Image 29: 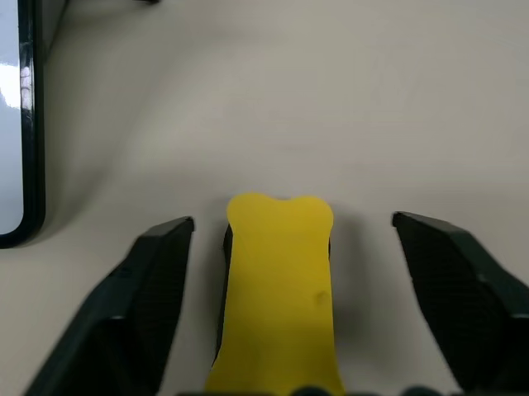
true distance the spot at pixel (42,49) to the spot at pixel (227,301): 10cm
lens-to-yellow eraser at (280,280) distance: 10cm
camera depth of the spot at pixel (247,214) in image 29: 11cm
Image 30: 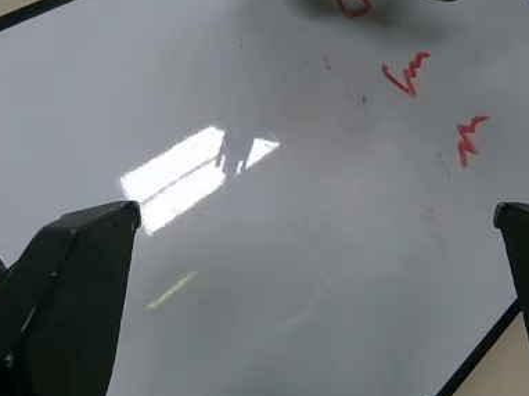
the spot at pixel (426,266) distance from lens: 21cm
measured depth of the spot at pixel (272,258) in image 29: 10cm
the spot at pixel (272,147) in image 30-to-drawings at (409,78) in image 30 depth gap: 3cm
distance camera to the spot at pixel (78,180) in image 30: 17cm
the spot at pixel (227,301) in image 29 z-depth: 9cm
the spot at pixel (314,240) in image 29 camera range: 10cm
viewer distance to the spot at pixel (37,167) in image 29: 10cm
